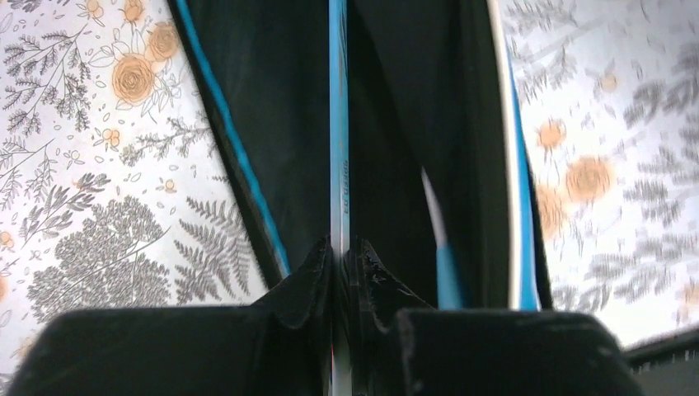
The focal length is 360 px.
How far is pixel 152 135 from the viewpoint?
11.37 inches

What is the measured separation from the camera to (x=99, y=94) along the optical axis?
0.970ft

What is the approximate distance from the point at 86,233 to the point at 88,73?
0.445ft

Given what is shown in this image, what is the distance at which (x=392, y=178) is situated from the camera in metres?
0.250

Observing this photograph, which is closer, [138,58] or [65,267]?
[138,58]

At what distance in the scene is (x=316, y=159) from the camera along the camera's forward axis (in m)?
0.265

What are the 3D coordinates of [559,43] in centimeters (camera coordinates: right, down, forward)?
(13.9, -10.6, 23.4)

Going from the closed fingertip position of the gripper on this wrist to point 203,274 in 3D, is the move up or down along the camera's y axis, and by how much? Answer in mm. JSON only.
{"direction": "down", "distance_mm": 40}

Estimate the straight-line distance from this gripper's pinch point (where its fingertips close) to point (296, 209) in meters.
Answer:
0.128

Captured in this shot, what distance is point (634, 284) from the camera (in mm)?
233

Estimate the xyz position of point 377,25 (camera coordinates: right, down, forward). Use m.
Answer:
(0.019, -0.123, 0.246)

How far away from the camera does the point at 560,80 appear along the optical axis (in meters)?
0.235

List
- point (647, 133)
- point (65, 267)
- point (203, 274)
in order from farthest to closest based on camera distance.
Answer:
point (65, 267) → point (203, 274) → point (647, 133)

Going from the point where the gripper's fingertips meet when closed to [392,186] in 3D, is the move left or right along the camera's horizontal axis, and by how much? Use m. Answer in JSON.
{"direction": "right", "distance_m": 0.031}

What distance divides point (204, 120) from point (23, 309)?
0.248m

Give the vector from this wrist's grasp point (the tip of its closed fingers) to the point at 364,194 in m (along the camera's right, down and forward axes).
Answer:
(0.012, -0.024, 0.106)

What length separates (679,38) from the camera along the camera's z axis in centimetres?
22.2

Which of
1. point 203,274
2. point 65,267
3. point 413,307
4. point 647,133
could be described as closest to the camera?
point 413,307

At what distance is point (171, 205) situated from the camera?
0.289 metres

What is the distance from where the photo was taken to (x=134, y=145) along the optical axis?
292 mm

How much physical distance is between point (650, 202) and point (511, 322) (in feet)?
0.876

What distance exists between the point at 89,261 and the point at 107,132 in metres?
0.113

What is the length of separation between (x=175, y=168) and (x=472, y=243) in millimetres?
237

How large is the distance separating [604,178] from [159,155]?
331mm

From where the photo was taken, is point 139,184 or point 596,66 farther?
point 139,184

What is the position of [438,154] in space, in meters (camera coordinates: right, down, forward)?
(0.060, -0.032, 0.242)
